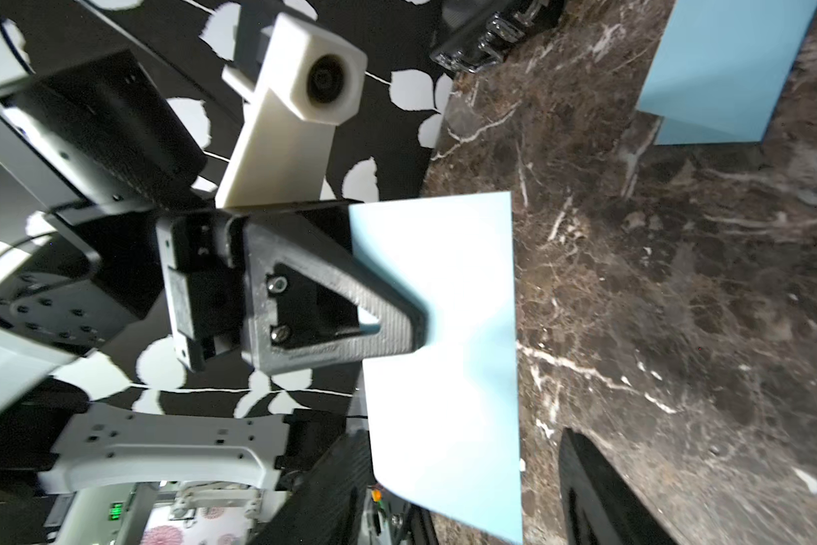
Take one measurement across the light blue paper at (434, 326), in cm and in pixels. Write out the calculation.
Real size ≈ 10.7 cm
Edges: (429, 199), (443, 514)
Size in pixels = √((443 − 429)² + (514 − 199)²) = 315 px
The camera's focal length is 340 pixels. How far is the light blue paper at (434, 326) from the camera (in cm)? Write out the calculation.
Distance = focal length × real size / size in pixels = 340 × 10.7 / 315 = 11.5 cm
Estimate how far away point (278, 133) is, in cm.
13.3
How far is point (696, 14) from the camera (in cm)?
17.1
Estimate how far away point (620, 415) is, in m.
0.198
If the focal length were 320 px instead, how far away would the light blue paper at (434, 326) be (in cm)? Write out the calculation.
Distance = focal length × real size / size in pixels = 320 × 10.7 / 315 = 10.9 cm
